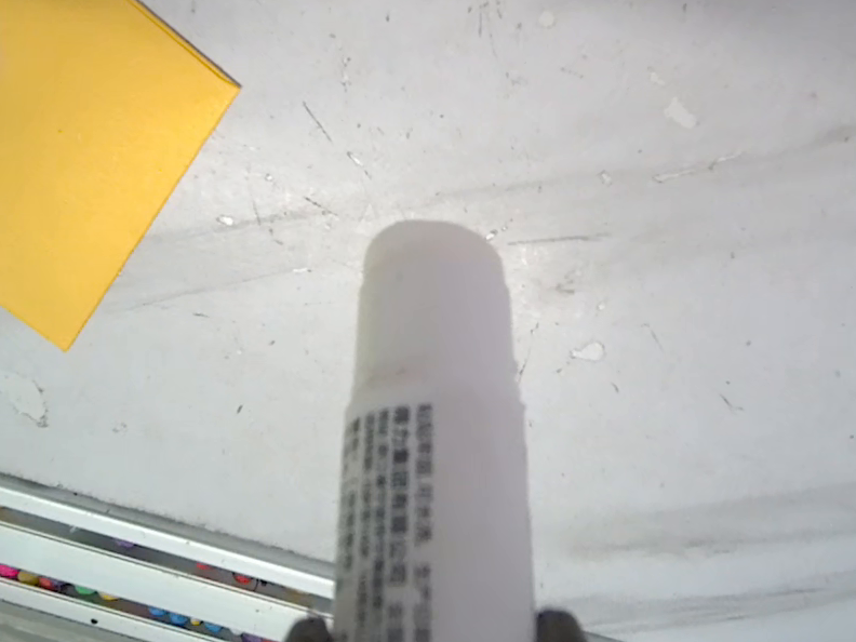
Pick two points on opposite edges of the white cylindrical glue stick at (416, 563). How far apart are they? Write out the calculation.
Real span ≈ 2.3 cm
Edge pixels: (337, 563), (531, 563)
Apparent span = 531 - 337 = 194 px
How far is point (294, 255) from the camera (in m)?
0.225
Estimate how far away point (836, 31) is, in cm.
18.6
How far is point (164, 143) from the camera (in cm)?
21.4
